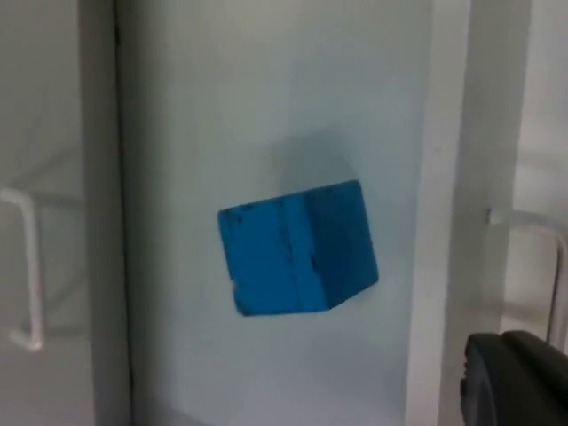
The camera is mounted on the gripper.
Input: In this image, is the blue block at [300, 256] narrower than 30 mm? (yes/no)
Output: No
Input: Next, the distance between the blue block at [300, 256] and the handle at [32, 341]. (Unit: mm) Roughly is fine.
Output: 127
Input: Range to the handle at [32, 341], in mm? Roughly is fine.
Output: 247
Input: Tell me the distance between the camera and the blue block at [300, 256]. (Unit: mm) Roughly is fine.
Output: 231
